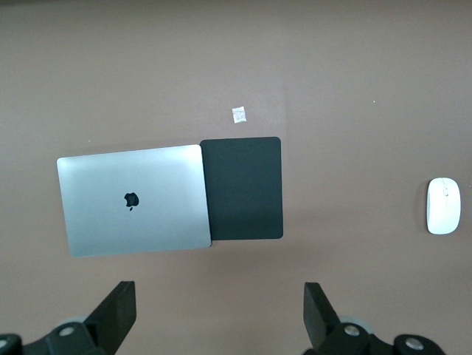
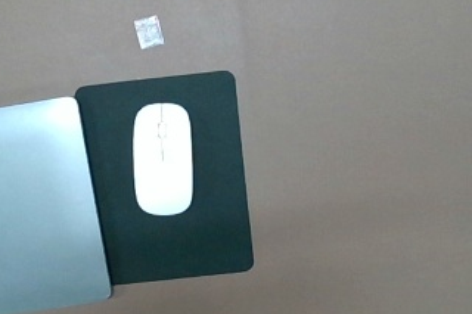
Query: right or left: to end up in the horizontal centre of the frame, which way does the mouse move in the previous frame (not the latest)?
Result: left
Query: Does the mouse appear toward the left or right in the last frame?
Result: left
